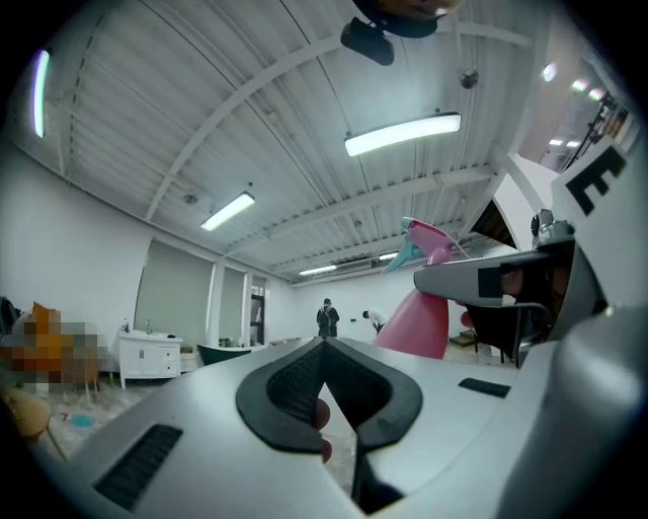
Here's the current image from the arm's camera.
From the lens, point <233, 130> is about 3.8 feet away.
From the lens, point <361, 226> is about 10.2 feet away.
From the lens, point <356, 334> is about 14.9 feet away.
